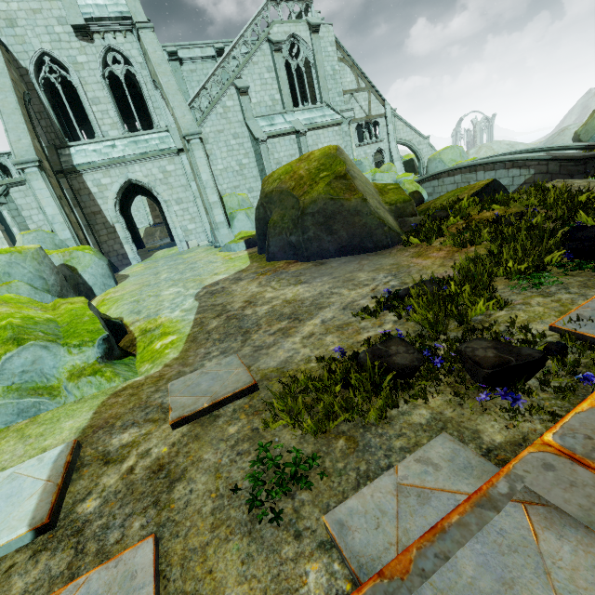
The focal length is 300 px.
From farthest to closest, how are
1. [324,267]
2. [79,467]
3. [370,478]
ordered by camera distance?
[324,267] > [79,467] > [370,478]

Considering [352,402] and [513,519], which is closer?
[513,519]

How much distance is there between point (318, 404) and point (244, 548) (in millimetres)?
1215

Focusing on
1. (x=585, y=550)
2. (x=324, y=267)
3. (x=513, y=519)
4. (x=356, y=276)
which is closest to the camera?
(x=585, y=550)

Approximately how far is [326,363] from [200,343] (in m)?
2.88

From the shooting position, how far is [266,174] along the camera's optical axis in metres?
21.3

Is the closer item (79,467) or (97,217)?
(79,467)

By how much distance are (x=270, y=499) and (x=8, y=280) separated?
11.5 m

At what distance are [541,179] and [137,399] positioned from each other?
21510mm

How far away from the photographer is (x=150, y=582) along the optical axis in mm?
1864

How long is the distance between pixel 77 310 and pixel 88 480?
4.70 m

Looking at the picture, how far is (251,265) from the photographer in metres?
10.8

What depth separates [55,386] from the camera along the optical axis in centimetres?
497

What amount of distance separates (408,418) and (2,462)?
14.9 feet

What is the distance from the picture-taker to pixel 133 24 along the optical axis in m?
16.5

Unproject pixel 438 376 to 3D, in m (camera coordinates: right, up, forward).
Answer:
(1.37, -0.77, 2.90)

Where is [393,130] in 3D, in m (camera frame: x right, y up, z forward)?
(9.53, 16.53, 29.47)

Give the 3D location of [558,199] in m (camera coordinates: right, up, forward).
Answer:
(5.96, 2.24, 6.80)

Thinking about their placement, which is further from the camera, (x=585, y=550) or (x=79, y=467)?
(x=79, y=467)

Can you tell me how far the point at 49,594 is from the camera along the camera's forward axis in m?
2.00

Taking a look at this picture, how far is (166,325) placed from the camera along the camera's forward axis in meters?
7.07

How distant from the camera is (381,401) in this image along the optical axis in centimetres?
274

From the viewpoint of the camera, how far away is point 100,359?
5320mm
